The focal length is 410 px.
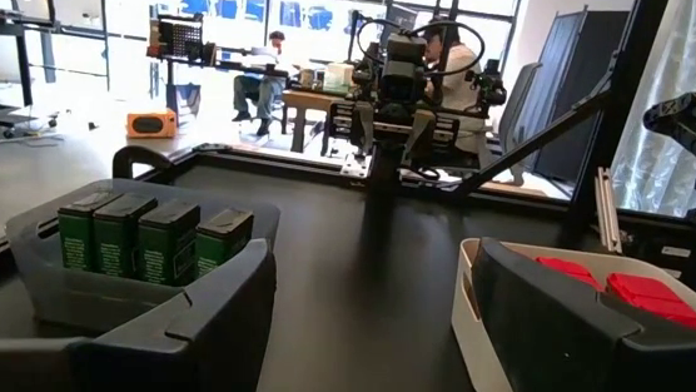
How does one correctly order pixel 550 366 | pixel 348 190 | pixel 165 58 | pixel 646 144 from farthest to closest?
1. pixel 165 58
2. pixel 646 144
3. pixel 348 190
4. pixel 550 366

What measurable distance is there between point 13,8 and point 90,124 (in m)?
1.120

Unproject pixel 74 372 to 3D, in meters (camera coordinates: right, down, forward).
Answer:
(-0.024, 0.016, 0.035)

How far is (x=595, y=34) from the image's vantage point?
2.643m

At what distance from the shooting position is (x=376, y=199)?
0.610 m

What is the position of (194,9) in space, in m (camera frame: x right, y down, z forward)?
(-1.341, -1.629, 3.454)

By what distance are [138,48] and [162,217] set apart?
381.1 centimetres

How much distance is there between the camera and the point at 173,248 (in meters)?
0.341

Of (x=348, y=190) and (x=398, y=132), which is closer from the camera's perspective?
(x=398, y=132)

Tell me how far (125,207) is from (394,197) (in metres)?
0.391

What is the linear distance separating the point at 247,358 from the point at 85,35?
426.1cm

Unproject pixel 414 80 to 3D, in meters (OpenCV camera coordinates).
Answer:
(0.086, -0.148, 0.522)

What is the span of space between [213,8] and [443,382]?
3815 millimetres

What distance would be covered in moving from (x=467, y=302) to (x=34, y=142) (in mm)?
3564

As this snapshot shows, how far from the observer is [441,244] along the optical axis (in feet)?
1.645

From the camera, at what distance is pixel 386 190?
653 mm

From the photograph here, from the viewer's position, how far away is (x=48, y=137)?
3045 millimetres

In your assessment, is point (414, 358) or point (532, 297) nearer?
point (532, 297)

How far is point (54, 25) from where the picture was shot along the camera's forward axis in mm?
3290

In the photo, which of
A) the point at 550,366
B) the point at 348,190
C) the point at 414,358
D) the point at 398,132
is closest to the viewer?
the point at 550,366

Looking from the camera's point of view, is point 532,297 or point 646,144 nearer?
point 532,297

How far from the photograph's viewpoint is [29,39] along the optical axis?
3387mm

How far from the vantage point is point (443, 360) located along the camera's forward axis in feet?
1.062
